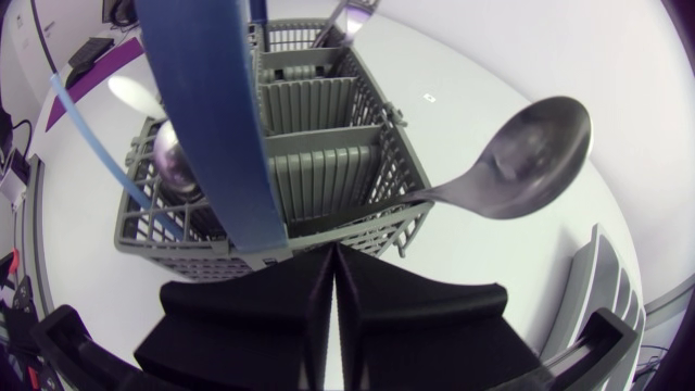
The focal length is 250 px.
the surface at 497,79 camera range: 43.6 centimeters
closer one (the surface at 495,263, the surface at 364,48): the surface at 495,263
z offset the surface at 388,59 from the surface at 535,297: 21.8 centimeters
